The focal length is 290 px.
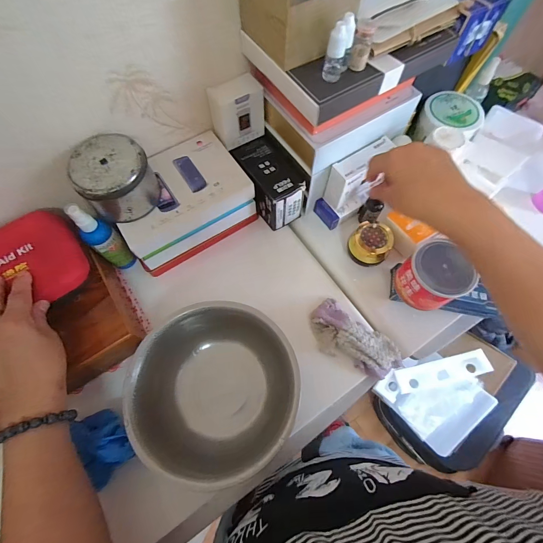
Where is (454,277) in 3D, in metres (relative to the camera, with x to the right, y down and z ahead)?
(0.274, 0.010, 0.430)

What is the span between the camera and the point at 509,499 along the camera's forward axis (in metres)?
0.233

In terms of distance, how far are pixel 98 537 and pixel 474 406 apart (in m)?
1.148

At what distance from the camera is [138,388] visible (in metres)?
0.357

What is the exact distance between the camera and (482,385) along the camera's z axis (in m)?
0.994

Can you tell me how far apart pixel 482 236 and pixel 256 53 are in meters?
0.343

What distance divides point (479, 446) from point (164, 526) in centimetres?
111.6

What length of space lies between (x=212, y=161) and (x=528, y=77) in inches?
25.32

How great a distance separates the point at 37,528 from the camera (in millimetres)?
253

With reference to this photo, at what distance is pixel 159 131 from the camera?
16.65 inches

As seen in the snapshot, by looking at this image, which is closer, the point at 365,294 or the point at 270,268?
the point at 365,294

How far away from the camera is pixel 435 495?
241mm

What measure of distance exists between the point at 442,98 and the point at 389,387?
947 mm

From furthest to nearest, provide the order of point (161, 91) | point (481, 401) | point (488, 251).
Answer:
point (481, 401) → point (161, 91) → point (488, 251)

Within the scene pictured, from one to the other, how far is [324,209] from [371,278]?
0.142 m

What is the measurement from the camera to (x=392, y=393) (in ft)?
3.489

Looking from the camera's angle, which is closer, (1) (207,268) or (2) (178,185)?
(2) (178,185)

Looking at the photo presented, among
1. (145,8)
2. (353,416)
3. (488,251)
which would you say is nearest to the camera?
(488,251)

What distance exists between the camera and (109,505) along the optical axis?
36.2 cm

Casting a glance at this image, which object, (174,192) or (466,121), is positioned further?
(466,121)

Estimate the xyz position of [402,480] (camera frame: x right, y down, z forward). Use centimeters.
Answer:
(12.3, 19.7, 26.2)

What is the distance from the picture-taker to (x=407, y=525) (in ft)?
0.727

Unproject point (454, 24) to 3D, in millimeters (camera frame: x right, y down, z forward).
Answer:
(240, -323, 390)
